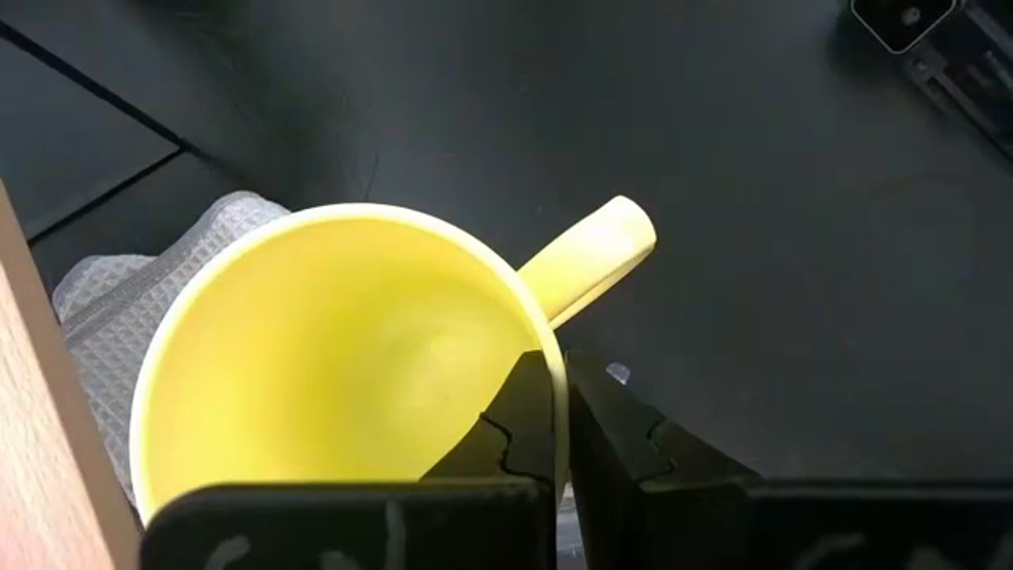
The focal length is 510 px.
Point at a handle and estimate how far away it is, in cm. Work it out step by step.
Location: (589, 258)
Edge pixels: (567, 229), (611, 286)
Size in the image = √((611 - 567)² + (286 - 229)²) = 72 px
True size ≈ 1.5 cm
Distance from the camera = focal length × true size / size in the image = 510 × 1.5 / 72 = 10.6 cm
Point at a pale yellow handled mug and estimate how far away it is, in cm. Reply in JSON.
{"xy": [345, 333], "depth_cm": 13.5}
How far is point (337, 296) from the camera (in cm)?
12.5
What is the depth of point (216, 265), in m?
0.100
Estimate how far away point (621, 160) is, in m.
0.300
